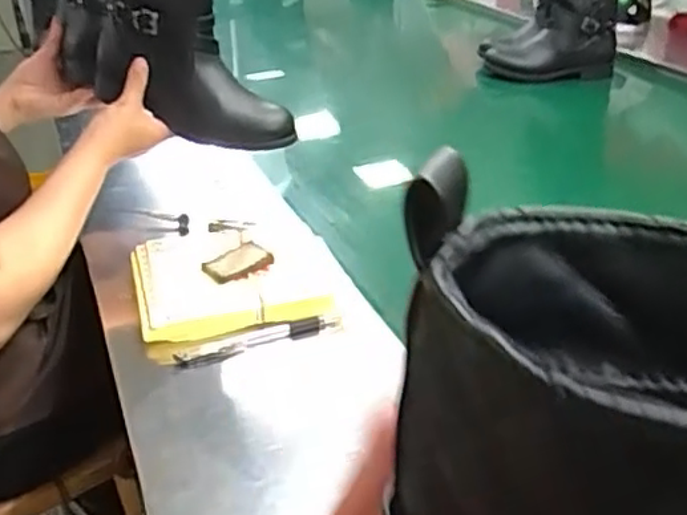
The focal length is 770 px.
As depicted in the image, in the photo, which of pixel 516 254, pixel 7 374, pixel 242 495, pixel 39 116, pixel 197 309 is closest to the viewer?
pixel 516 254

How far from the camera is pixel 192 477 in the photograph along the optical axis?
55.7 centimetres

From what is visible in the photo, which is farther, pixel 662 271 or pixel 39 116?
pixel 39 116

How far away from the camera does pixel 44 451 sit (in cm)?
92.1

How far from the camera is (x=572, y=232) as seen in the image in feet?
0.478

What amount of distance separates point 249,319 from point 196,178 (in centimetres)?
25.3

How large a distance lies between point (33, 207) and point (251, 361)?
11.14 inches

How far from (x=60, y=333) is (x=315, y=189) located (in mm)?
405

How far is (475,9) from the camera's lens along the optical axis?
2.265m

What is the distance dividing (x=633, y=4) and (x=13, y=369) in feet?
5.247

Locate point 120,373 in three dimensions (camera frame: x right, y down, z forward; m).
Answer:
(-0.197, 0.103, 0.688)

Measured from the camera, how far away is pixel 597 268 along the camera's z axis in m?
0.148

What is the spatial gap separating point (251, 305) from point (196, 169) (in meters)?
0.245

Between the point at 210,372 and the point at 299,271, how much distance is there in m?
0.145

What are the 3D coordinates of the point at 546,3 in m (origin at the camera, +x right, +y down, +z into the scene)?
(0.407, -0.510, 1.540)

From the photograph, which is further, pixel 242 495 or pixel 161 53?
pixel 161 53

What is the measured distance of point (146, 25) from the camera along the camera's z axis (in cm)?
84.2

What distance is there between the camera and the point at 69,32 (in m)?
0.959

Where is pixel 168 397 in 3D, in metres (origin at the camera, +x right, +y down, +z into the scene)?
(-0.145, 0.116, 0.642)

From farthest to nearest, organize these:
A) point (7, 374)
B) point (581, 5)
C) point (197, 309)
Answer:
point (581, 5), point (7, 374), point (197, 309)

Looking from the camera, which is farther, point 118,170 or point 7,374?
point 118,170

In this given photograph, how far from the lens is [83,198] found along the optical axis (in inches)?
31.72

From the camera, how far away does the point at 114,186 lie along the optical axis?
3.104ft
